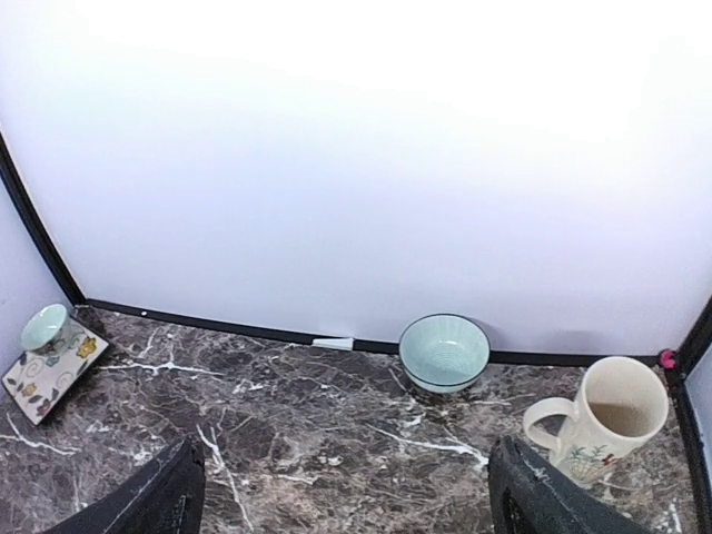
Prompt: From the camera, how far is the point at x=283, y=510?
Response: about 360 mm

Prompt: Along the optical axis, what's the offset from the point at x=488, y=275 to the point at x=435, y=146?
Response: about -76 mm

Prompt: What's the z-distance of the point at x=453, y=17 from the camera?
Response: about 284 mm

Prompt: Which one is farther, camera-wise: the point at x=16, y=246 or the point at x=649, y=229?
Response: the point at x=16, y=246

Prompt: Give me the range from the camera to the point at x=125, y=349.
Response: about 582 mm

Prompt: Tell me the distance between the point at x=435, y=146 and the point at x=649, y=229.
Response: about 273 mm

